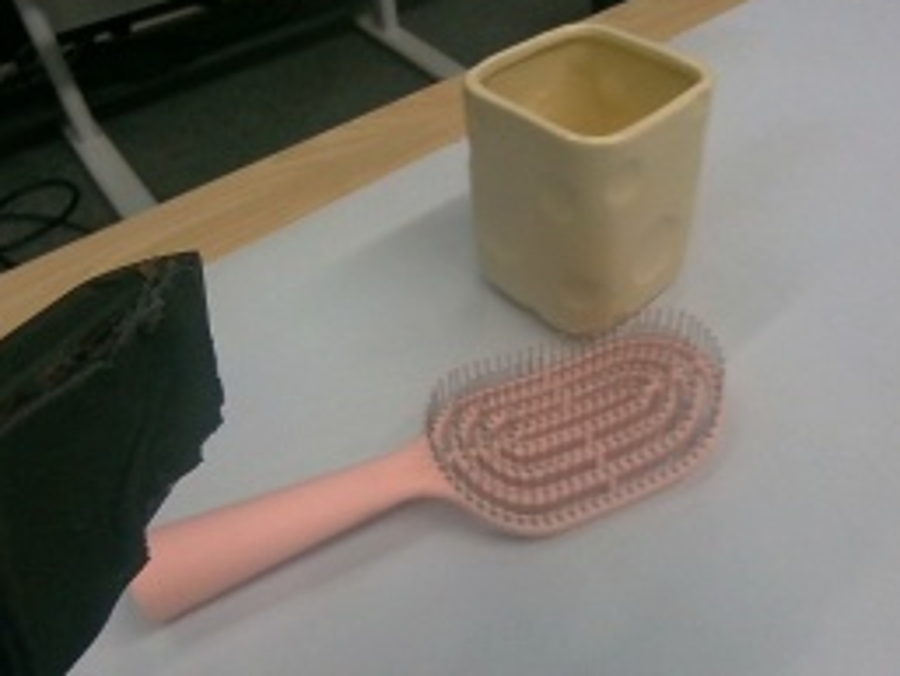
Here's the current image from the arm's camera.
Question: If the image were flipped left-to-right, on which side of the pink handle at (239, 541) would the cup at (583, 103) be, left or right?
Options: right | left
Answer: left

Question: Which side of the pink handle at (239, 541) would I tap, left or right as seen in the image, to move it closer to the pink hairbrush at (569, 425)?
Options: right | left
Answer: left

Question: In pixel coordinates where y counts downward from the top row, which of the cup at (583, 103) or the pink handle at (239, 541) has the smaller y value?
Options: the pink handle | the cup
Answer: the cup

